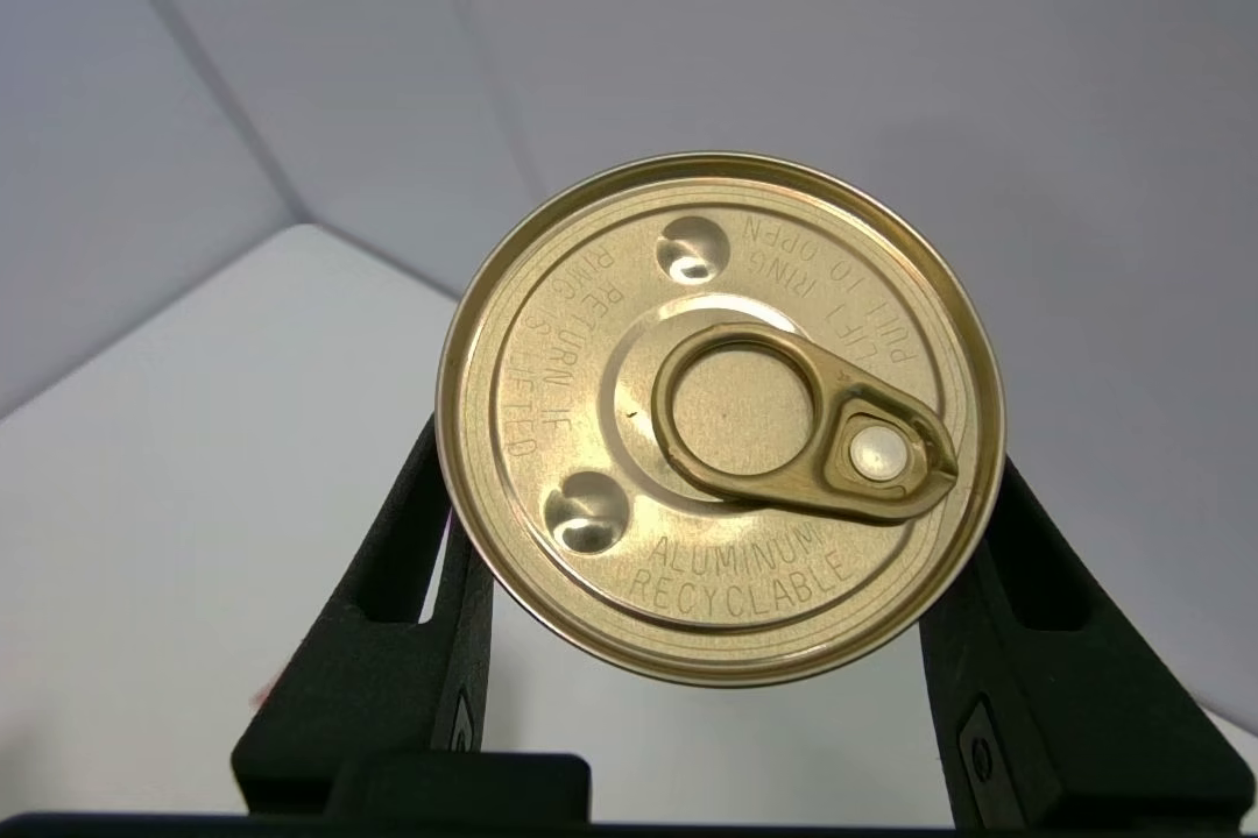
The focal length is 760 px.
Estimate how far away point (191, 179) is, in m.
0.599
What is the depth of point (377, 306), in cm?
54.2
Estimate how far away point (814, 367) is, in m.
0.090
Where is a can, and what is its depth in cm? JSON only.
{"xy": [721, 409], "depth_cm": 9.1}
